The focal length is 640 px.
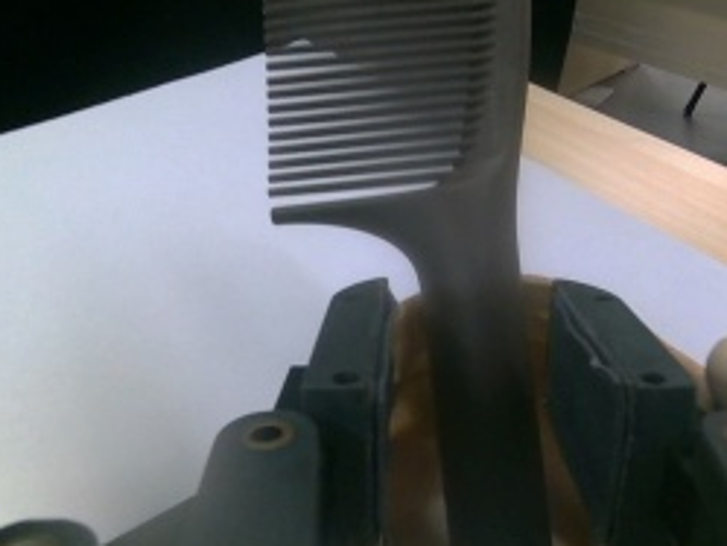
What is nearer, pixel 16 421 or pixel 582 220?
pixel 16 421

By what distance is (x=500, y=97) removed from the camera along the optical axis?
9.1cm

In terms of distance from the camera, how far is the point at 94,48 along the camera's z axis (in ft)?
2.107

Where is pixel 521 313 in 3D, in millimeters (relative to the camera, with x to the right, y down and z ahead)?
(24, 6, 93)

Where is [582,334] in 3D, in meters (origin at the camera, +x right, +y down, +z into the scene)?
(0.029, 0.008, 0.082)

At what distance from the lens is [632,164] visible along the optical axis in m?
0.335

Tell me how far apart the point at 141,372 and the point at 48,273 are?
0.081 meters

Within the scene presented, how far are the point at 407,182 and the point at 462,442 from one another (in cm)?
3.9

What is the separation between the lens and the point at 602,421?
72 mm

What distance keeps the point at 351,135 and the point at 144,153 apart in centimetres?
27.8

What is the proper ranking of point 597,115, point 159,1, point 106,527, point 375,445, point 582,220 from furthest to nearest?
point 159,1 → point 597,115 → point 582,220 → point 106,527 → point 375,445

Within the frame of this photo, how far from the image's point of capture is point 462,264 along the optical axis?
0.300 ft

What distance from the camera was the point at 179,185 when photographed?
12.43 inches

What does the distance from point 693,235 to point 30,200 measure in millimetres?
315

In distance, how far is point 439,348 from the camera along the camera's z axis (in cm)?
9.4

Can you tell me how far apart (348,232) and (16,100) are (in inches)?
19.01

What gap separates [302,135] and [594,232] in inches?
7.58

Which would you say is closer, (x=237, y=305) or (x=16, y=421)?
(x=16, y=421)

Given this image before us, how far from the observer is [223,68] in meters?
0.429

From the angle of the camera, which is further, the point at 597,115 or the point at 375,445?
the point at 597,115

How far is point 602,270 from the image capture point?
238mm

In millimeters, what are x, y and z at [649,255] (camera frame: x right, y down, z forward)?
(113, -7, 243)

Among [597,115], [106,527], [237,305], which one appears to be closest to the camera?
[106,527]
